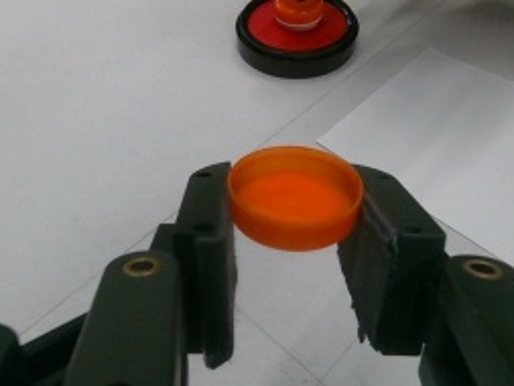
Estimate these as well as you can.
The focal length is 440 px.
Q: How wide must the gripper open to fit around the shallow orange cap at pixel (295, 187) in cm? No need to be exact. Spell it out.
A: three centimetres
